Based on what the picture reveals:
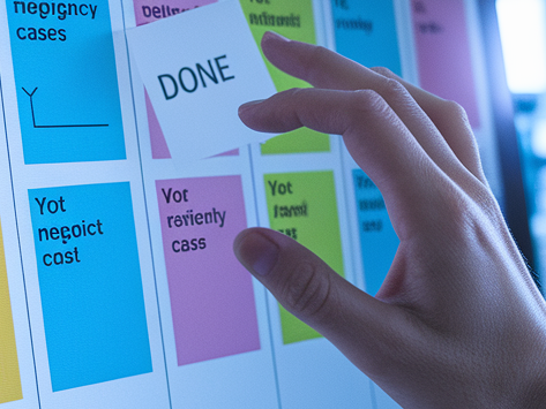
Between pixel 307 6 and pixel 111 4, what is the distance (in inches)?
4.8

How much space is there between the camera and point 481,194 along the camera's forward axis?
47 cm

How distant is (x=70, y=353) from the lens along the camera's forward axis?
1.28 ft

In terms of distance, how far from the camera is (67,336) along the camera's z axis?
39cm

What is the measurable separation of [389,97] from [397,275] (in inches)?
3.6

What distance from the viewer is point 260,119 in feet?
1.40

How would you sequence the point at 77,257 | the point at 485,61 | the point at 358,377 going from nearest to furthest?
the point at 77,257 → the point at 358,377 → the point at 485,61

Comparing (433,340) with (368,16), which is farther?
(368,16)

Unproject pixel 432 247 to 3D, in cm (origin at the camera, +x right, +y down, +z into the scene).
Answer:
(8, 2, 43)

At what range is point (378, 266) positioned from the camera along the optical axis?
20.1 inches

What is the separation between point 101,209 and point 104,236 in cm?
1

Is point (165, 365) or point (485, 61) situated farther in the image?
point (485, 61)

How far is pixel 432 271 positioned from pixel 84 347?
165mm

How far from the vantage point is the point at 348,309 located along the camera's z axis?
1.37 feet

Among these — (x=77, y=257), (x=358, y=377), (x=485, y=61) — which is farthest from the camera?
(x=485, y=61)

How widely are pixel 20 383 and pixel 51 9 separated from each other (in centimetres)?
16

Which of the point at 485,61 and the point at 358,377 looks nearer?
the point at 358,377

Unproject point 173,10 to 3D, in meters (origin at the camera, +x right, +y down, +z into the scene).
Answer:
(-0.05, -0.09, 0.45)

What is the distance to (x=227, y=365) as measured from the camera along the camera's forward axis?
441mm

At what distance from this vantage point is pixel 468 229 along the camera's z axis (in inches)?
17.4

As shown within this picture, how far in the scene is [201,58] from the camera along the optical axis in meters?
0.42

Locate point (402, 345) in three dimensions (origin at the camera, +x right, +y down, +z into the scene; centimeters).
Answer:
(6, 7, 43)

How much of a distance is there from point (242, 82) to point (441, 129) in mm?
135
